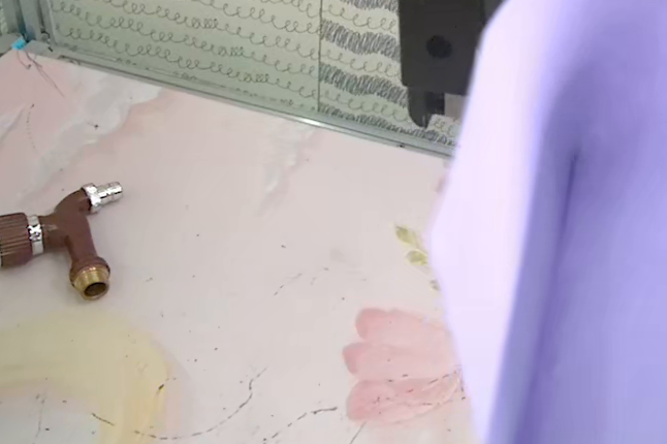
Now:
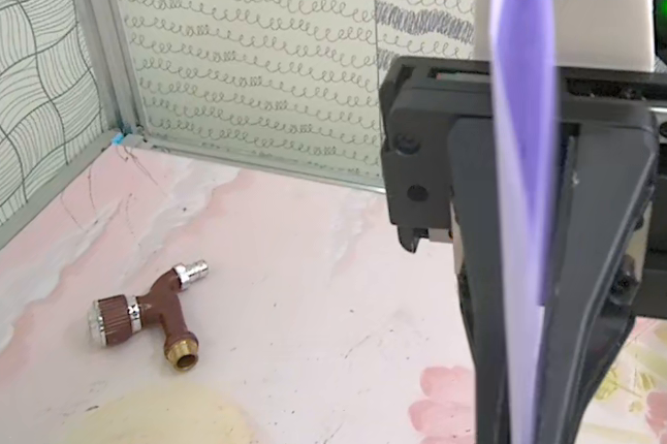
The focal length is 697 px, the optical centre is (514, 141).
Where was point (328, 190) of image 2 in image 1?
[260, 119]
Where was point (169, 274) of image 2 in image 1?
[78, 194]
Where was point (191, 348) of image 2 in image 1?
[101, 275]
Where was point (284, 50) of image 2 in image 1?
out of view
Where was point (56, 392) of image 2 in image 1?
out of view
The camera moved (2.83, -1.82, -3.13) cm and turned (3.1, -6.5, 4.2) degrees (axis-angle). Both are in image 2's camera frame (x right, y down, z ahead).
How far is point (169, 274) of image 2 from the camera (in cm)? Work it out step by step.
Same point in image 1: (78, 194)
Lens distortion: small, but non-square pixels can throw off triangulation
Depth ≈ 66.1 cm
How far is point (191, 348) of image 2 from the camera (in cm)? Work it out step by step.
Same point in image 1: (101, 275)
Lens distortion: small, but non-square pixels can throw off triangulation
Depth ≈ 60.4 cm
